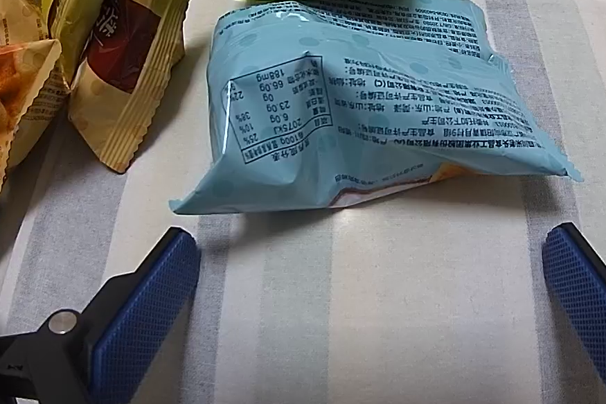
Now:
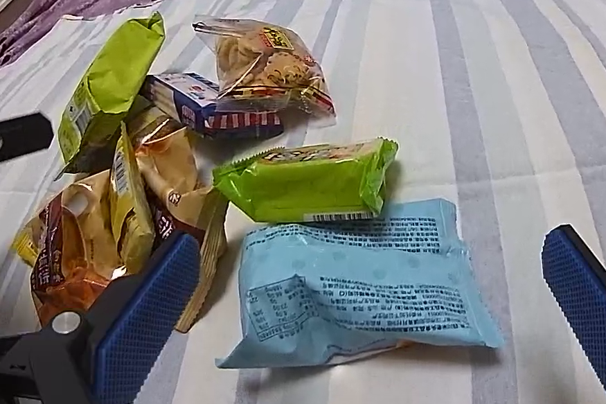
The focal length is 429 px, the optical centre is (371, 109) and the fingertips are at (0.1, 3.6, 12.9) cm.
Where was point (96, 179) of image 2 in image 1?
out of view
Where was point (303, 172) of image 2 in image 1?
out of view
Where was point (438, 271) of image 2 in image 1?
[486, 77]
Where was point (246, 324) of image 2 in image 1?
[222, 137]
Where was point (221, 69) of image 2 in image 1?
out of view
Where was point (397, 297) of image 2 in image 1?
[451, 98]
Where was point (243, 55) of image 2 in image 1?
out of view
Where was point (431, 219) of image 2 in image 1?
[465, 18]
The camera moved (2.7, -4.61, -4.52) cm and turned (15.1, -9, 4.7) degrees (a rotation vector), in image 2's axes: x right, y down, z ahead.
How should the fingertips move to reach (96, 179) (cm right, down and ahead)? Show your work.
Same point in image 1: out of view, so can't triangulate
Estimated depth ≈ 19.0 cm
Right of the camera ≈ -14.5 cm
Down from the camera ≈ 3.7 cm
Offset = (right, down, depth) − fingertips = (-14.5, 3.7, 19.0) − (0.1, 3.6, 12.9) = (-14.6, 0.1, 6.1) cm
Between the fingers? no
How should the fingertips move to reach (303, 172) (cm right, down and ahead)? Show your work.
Same point in image 1: out of view, so can't triangulate
Estimated depth ≈ 17.1 cm
Right of the camera = (x − centre x) × depth ÷ focal length = (303 − 371) × 17.1 ÷ 429 = -2.7 cm
Down from the camera = (y − centre y) × depth ÷ focal length = (172 − 109) × 17.1 ÷ 429 = 2.5 cm
Offset = (right, down, depth) − fingertips = (-2.7, 2.5, 17.1) − (0.1, 3.6, 12.9) = (-2.8, -1.1, 4.2) cm
Between the fingers? no
